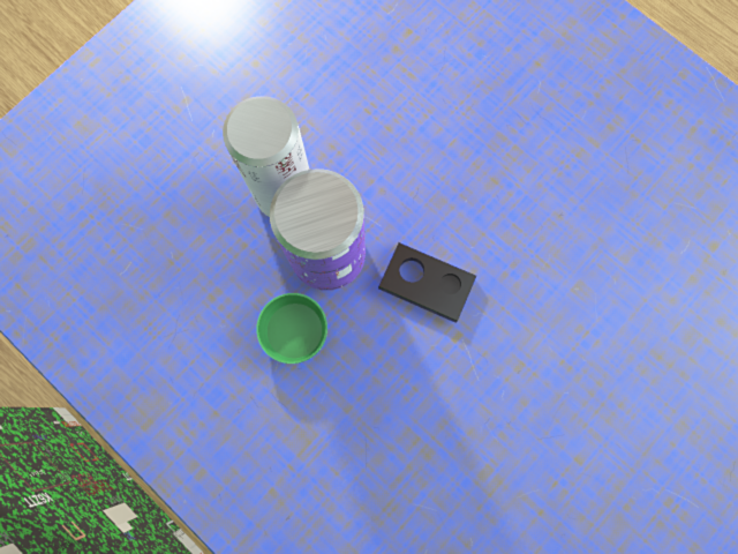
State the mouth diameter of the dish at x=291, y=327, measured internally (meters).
roughly 0.06 meters
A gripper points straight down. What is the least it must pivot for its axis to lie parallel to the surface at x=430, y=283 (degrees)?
roughly 90°
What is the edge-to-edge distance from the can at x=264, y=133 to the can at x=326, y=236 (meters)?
roughly 0.01 meters
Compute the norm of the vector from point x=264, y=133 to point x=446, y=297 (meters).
roughly 0.21 meters
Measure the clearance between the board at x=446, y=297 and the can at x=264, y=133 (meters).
roughly 0.09 meters
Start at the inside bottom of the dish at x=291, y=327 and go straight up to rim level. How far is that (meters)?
roughly 0.02 meters
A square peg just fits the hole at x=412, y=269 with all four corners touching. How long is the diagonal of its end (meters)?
roughly 0.02 meters
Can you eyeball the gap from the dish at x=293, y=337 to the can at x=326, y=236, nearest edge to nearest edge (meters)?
roughly 0.01 meters
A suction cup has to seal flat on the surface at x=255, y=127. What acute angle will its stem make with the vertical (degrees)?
roughly 0°
